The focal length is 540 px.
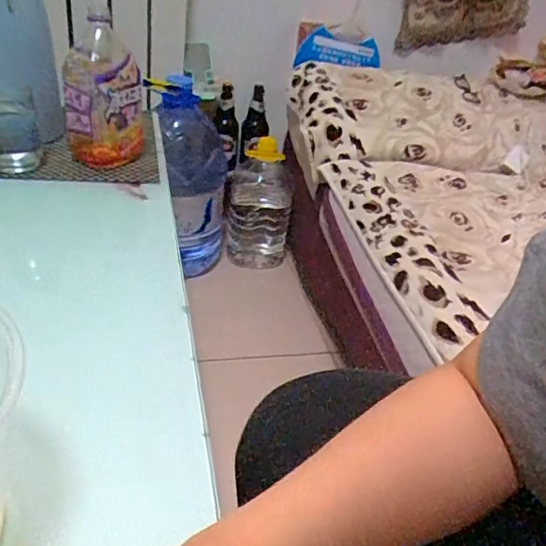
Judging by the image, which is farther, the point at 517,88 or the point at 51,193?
the point at 517,88

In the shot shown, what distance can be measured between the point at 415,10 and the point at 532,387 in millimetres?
1362

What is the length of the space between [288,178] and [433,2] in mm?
608

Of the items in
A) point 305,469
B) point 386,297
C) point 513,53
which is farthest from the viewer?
point 513,53

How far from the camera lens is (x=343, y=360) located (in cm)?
121.5

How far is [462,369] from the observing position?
347 millimetres

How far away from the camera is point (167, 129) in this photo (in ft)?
3.83

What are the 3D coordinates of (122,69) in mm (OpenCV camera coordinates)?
(-191, -258, 680)

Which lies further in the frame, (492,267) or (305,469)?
(492,267)

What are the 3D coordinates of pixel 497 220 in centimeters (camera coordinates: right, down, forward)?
(41.1, -9.6, 98.1)

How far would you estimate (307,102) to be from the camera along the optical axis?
1182 millimetres

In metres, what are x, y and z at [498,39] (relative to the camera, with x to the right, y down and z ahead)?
(0.604, -0.626, 1.440)

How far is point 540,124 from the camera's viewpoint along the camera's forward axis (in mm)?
1278

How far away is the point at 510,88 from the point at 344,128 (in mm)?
514

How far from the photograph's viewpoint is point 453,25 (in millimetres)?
1406

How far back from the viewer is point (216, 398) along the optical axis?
1158 mm

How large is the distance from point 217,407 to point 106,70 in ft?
2.40

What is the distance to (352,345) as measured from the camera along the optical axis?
1.23 metres

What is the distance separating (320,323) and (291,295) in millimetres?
331

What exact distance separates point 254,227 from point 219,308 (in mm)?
266

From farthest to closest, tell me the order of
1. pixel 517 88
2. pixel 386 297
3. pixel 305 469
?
1. pixel 517 88
2. pixel 386 297
3. pixel 305 469

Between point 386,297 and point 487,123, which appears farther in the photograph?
point 487,123

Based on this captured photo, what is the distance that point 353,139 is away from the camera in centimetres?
110.8
